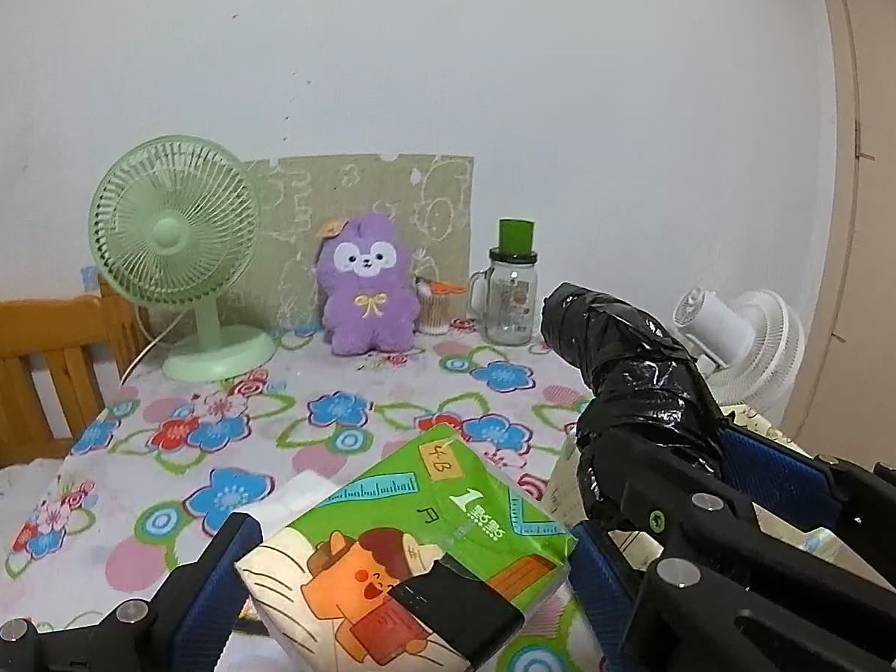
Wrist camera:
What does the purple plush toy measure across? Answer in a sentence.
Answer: It measures about 12.7cm.
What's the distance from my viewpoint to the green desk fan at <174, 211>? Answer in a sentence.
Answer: It's about 42.7cm away.
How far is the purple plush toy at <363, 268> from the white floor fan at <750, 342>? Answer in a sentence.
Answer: It comes to 71.7cm.
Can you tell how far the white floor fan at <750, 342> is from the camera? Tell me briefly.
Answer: Estimated at 69.0cm.
